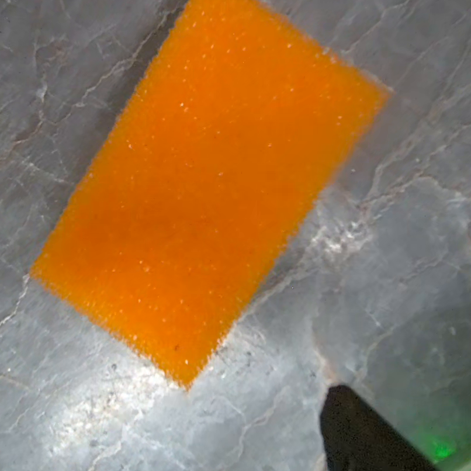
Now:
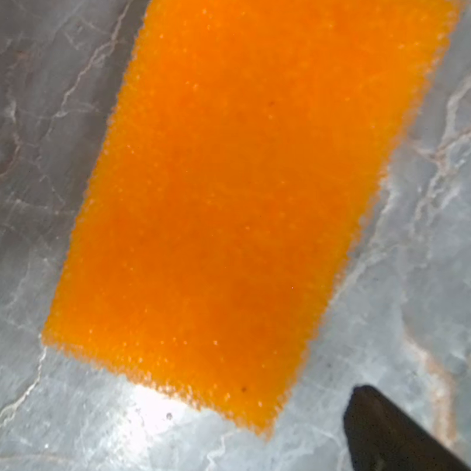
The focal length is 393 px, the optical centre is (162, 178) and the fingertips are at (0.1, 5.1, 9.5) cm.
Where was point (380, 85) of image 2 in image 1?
[320, 140]
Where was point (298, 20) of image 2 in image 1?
[270, 79]
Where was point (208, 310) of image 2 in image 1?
[161, 280]
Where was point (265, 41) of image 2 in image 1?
[243, 88]
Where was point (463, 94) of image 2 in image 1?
[388, 165]
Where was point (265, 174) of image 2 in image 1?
[224, 186]
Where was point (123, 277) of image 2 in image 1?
[102, 240]
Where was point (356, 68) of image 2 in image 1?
[305, 124]
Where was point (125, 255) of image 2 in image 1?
[108, 223]
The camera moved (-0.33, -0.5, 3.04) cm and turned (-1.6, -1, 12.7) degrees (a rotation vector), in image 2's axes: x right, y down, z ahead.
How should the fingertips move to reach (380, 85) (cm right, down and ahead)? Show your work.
In image 1: (320, 140)
Lens distortion: small
Corrected for the turn = (320, 140) rotated by (1.6, 1, -12.7) degrees = (315, 94)
Disparity in x = 315 - 380 = -65 px
Pixels from centre = 315 - 162 = 153 px
Depth = (focal length * move right - pixels from centre * move ahead) / disparity = (393 * (-0.33) - 153 * 3.04) / (-65) = (-129.69 - 465.12) / (-65) = -594.81 / (-65) = 9.2 cm
Right of the camera ~ 5.1 cm
Down from the camera ~ -2.0 cm
Offset = (right, down, depth) - fingertips = (5.1, -2.0, 9.2) - (0.1, 5.1, 9.5) = (5.0, -7.1, -0.3) cm
Between the fingers? no
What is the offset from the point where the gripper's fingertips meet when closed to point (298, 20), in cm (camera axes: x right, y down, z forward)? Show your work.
In image 1: (270, 79)
Lens distortion: small
Corrected for the turn = (270, 79) rotated by (1.6, 1, -12.7) degrees = (252, 44)
Disparity in x = 252 - 298 = -46 px
Pixels from centre = 252 - 162 = 90 px
Depth = (focal length * move right - pixels from centre * move ahead) / disparity = (393 * (-0.33) - 90 * 3.04) / (-46) = (-129.69 - 273.6) / (-46) = -403.29 / (-46) = 8.8 cm
Right of the camera ~ 3.1 cm
Down from the camera ~ -3.3 cm
Offset = (right, down, depth) - fingertips = (3.1, -3.3, 8.8) - (0.1, 5.1, 9.5) = (3.0, -8.4, -0.7) cm
Between the fingers? no
